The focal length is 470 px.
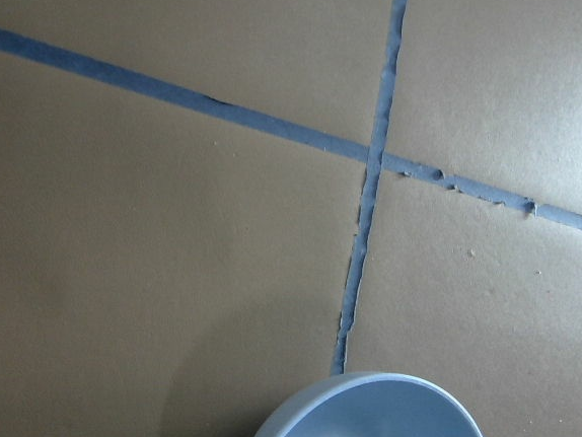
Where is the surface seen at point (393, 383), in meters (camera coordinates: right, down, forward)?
(0.048, 0.077, 0.222)

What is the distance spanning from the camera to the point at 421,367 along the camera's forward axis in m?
0.288

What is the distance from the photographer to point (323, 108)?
270mm

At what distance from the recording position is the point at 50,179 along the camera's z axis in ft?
0.714

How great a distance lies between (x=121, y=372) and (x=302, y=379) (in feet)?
0.313

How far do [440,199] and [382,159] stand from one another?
1.86 inches

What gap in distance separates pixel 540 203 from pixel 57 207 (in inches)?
11.89

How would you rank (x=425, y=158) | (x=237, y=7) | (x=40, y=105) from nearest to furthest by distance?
(x=40, y=105) → (x=237, y=7) → (x=425, y=158)

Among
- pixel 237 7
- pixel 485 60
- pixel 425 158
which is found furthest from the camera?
pixel 485 60

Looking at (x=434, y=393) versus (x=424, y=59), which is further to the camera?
(x=424, y=59)

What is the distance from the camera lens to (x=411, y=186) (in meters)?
0.290

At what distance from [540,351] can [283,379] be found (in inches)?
7.33

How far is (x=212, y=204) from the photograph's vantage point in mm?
245

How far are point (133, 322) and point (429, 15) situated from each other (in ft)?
0.831

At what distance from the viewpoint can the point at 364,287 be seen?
27.5 cm

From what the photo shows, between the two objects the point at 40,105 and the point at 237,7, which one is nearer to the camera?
the point at 40,105

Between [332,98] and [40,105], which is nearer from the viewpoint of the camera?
[40,105]

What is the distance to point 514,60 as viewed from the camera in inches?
12.75

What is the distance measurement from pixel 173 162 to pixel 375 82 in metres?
0.130

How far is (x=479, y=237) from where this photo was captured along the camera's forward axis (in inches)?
12.10

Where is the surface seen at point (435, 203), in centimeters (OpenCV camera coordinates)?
(9.0, -0.9, 29.6)

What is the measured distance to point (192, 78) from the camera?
9.58 inches

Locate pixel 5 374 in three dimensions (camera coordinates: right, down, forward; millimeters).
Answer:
(-127, 70, 208)
